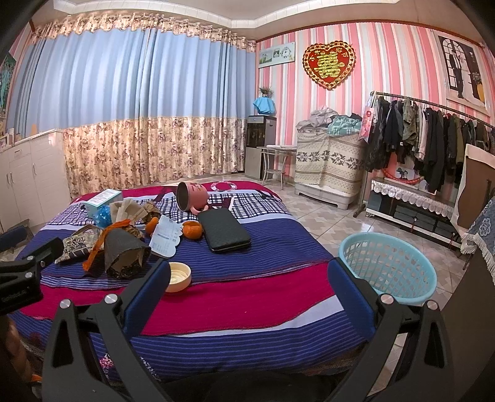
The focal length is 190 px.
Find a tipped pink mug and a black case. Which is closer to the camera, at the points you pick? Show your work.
Tipped pink mug: at (192, 196), depth ≈ 46.2 cm
Black case: at (223, 230), depth ≈ 38.3 cm
Depths: 38.3 < 46.2
Closer: black case
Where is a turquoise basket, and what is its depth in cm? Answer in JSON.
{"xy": [388, 265], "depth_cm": 39.3}
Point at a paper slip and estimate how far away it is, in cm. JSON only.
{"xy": [165, 236], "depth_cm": 33.7}
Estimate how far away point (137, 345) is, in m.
0.142
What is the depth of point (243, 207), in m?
0.521
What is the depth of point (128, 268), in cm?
25.2
